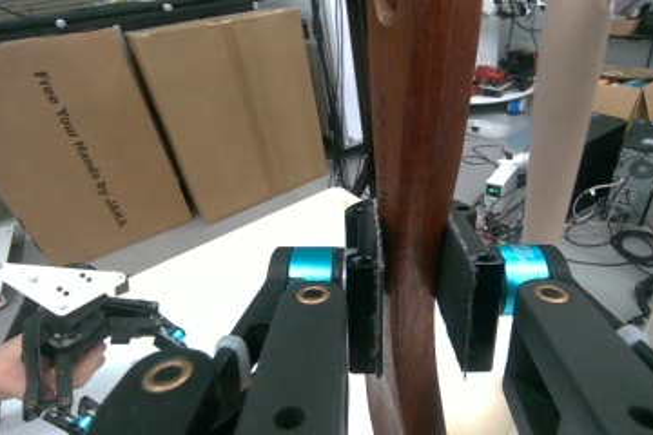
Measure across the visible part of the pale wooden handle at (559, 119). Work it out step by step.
Physical span ≈ 1.8 cm
Opposite edges: (531, 115), (588, 125)
Span in pixels = √((588 - 531)² + (125 - 115)²) = 58 px
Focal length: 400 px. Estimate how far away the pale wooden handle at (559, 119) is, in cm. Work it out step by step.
Distance from the camera = focal length × physical span / span in pixels = 400 × 1.8 / 58 = 12.4 cm
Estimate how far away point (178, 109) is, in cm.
172.0
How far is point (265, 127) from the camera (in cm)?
198.1
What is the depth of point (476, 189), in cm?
200.7
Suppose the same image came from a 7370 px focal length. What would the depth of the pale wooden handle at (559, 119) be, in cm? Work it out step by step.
Distance from the camera = focal length × physical span / span in pixels = 7370 × 1.8 / 58 = 228.7 cm
